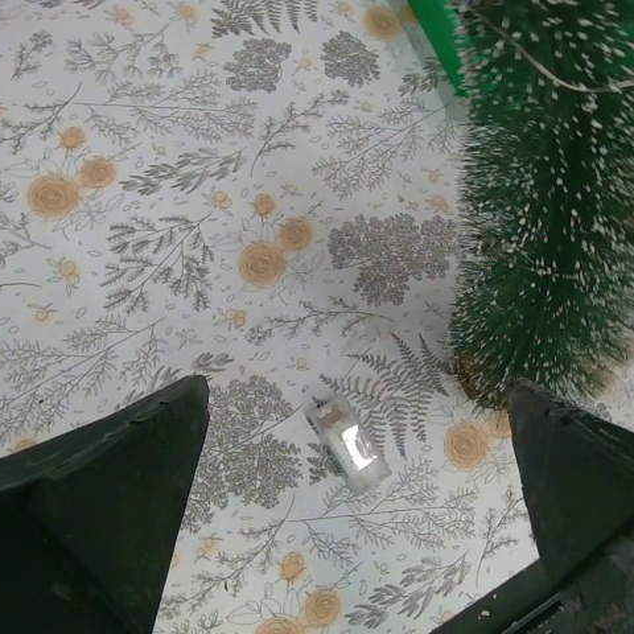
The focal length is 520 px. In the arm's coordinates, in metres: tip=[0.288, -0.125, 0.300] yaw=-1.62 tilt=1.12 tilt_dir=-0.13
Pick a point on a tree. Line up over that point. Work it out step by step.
Tree: at (580, 141)
Spot straight below the gripper: (295, 429)
Error right in the picture ≈ 0.095 m
Error up in the picture ≈ 0.107 m
Picture right, in the arm's axes = (cos(yaw), sin(yaw)) = (cos(-1.62), sin(-1.62)) = (-0.049, -0.999)
Picture up, in the arm's axes = (-sin(yaw), cos(yaw)) = (0.999, -0.049)
Move = error right · picture right + error up · picture up = 0.095 · (-0.049, -0.999) + 0.107 · (0.999, -0.049) = (0.102, -0.100) m
New position = tip + move = (0.288, -0.125) + (0.102, -0.100) = (0.390, -0.225) m
Length of the move = √(0.102² + (-0.100)²) = 0.143 m
Lined up before moving (within 0.02 m)? 0.143 ≥ 0.02, so no
